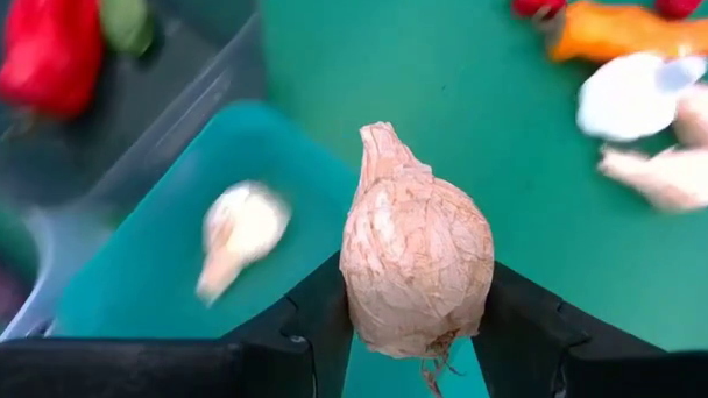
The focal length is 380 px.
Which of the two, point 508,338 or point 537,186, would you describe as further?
point 537,186

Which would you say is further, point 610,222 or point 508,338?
point 610,222

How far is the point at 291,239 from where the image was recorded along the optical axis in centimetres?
23.0

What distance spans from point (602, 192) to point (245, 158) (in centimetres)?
23.3

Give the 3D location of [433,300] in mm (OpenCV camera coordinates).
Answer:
(16, 21, 76)

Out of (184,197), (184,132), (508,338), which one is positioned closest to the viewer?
(508,338)

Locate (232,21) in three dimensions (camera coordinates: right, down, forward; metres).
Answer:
(-0.079, -0.115, 0.247)

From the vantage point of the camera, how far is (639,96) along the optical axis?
0.766 feet

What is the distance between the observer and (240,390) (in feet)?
0.114

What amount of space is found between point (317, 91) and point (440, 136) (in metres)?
0.085

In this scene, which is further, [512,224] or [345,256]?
[512,224]

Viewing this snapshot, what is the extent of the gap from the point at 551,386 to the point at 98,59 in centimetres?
27.9

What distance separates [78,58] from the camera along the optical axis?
218mm

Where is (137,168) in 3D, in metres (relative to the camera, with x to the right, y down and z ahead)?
(-0.131, -0.019, 0.231)

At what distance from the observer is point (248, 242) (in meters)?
0.207

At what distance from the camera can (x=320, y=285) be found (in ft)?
0.262

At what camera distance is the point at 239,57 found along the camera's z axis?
9.60 inches

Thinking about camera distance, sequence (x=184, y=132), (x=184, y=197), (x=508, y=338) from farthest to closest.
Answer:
(x=184, y=132)
(x=184, y=197)
(x=508, y=338)

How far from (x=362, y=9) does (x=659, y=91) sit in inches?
7.82

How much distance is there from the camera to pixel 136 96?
0.781 feet

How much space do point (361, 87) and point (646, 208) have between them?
0.210 metres

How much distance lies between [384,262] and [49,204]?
0.238 metres

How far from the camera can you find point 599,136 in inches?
9.96
